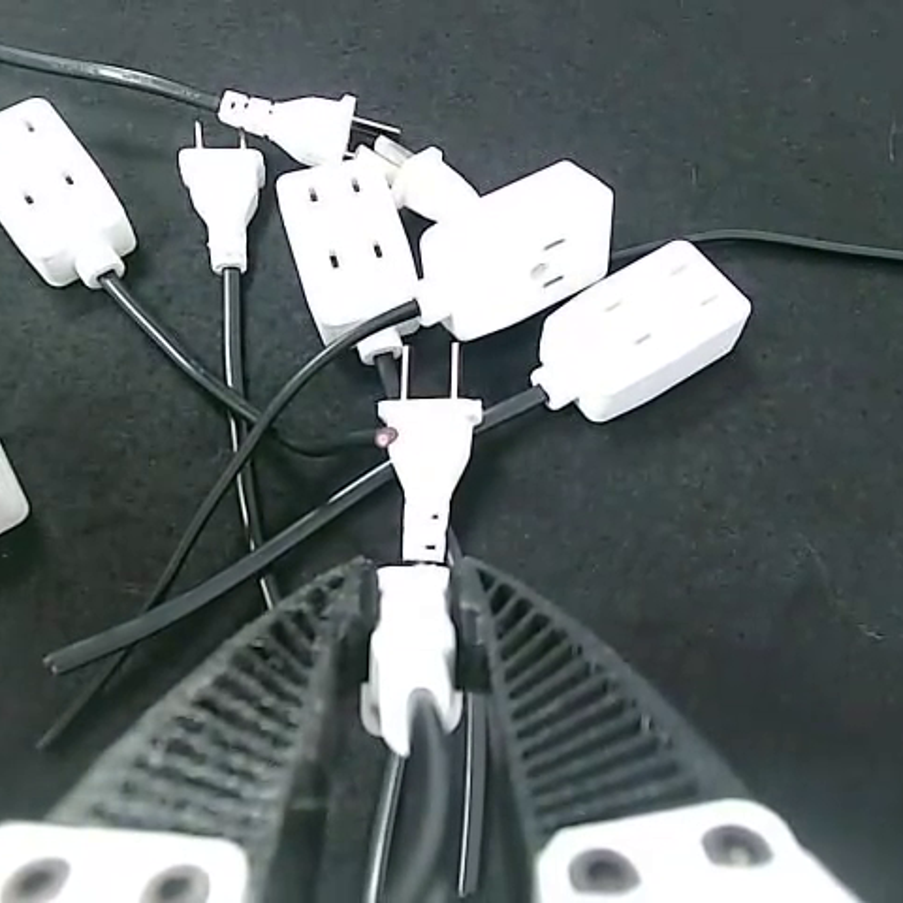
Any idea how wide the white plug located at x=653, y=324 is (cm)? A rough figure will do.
3 cm wide.

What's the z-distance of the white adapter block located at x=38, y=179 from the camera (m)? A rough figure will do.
Estimated at 0.23 m.

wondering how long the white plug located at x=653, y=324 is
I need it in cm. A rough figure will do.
Roughly 5 cm at its longest.

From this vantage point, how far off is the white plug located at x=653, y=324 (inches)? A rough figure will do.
I'd say 8 in.

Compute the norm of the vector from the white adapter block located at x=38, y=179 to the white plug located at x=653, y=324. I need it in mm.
170 mm

